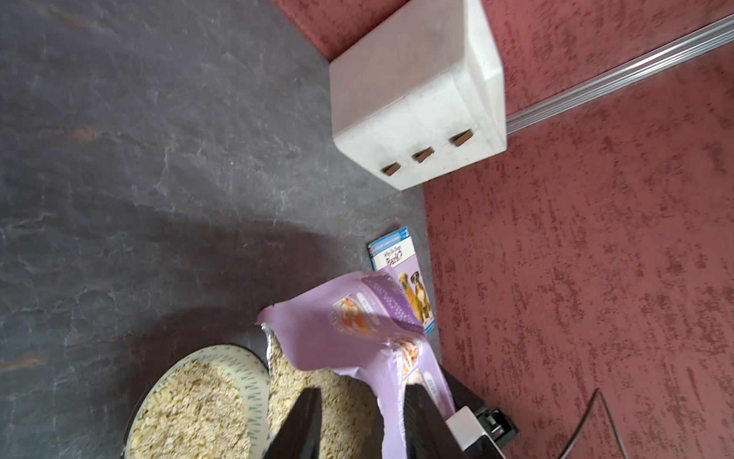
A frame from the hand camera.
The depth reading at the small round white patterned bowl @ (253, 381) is 10.5in.
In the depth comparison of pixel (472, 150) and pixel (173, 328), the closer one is pixel (173, 328).
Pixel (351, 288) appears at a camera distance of 10.1in.
